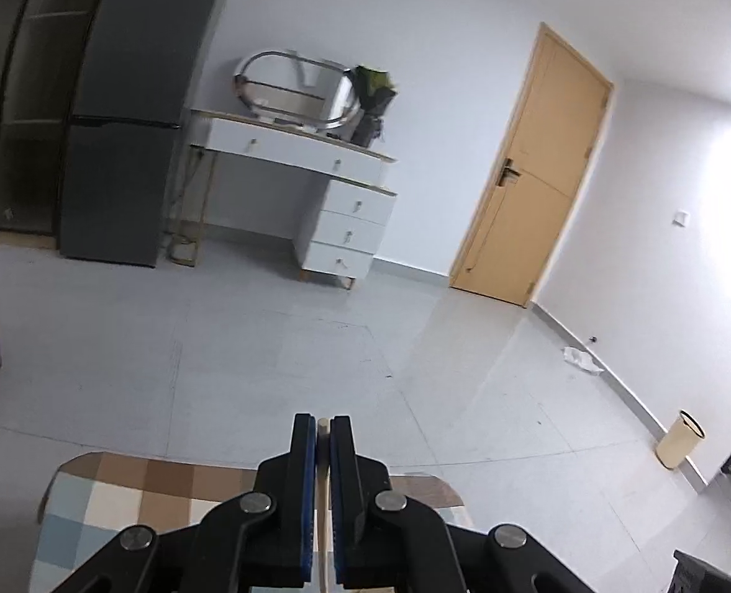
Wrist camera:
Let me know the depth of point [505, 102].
Roughly 2.21 m.
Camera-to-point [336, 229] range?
I'd estimate 1.80 m.
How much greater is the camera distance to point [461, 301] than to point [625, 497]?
1.41 m, approximately.
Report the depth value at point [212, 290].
Its depth is about 1.54 m.
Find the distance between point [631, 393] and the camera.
Maybe 2.14 m.
